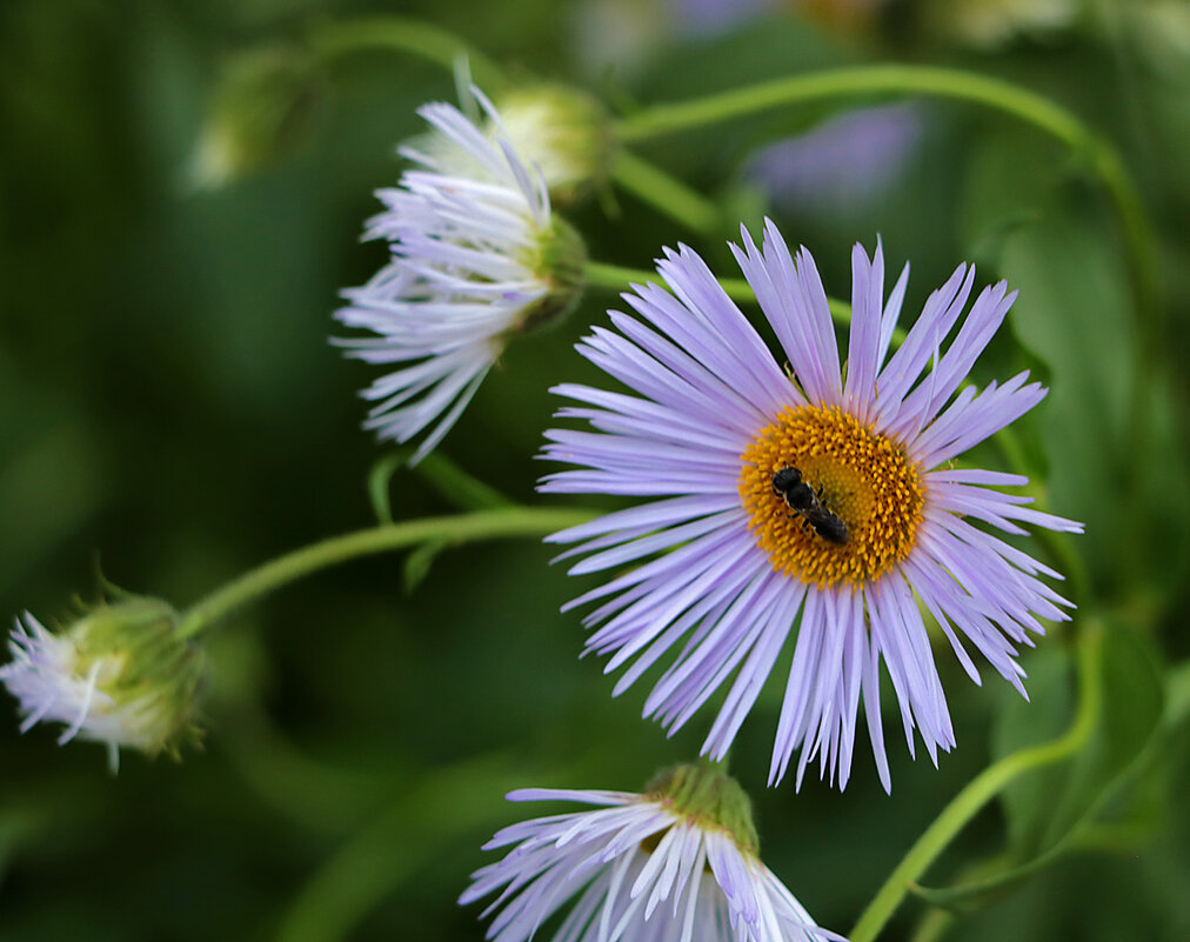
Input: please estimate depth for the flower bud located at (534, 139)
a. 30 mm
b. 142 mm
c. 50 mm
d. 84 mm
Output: b. 142 mm
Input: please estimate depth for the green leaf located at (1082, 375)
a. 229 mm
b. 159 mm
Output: b. 159 mm
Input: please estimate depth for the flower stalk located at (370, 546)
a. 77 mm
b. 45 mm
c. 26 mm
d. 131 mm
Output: d. 131 mm
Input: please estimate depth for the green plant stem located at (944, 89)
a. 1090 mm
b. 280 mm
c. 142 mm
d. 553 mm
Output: c. 142 mm
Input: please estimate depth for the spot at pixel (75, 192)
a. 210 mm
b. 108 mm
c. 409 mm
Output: a. 210 mm
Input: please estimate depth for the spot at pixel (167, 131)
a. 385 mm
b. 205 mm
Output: b. 205 mm
